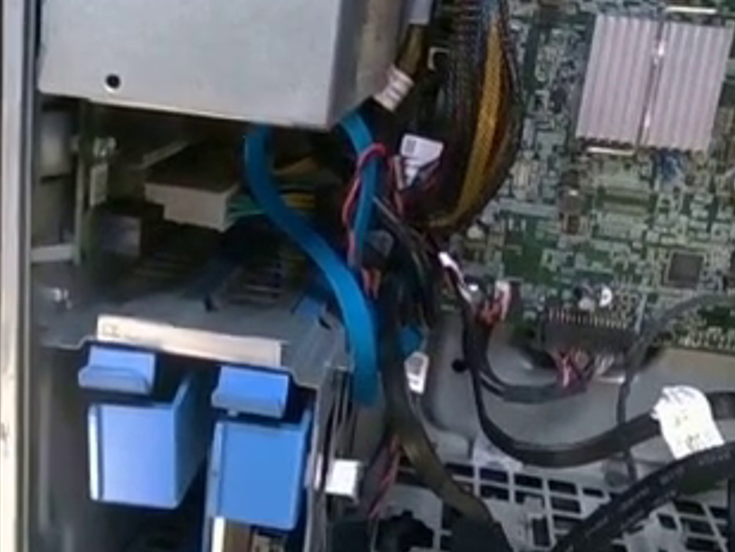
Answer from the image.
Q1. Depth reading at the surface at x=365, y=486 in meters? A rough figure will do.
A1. 0.29 meters

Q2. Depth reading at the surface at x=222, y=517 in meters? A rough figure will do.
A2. 0.23 meters

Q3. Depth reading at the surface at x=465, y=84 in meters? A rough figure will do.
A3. 0.25 meters

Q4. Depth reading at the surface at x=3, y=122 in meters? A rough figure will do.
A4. 0.19 meters

